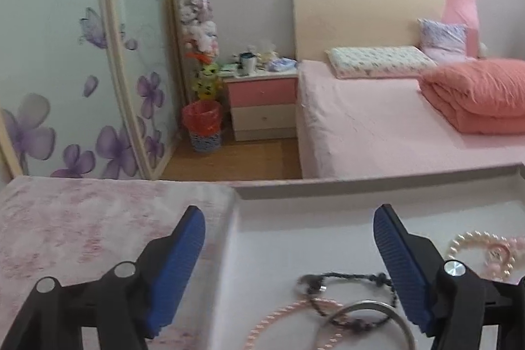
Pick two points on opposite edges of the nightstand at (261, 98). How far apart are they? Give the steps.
Actual size ~ 45.8 cm
Opposite edges: (259, 70), (264, 139)
Size in pixels = sqrt((264 - 259)**2 + (139 - 70)**2) = 69 px
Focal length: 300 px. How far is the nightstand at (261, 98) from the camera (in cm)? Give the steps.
Depth = focal length * actual size / size in pixels = 300 * 45.8 / 69 = 199.1 cm
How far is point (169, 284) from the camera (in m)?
0.069
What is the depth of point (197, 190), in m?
0.321
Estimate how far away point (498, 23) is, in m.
1.975
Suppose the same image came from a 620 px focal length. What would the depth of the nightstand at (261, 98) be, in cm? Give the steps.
Depth = focal length * actual size / size in pixels = 620 * 45.8 / 69 = 411.5 cm
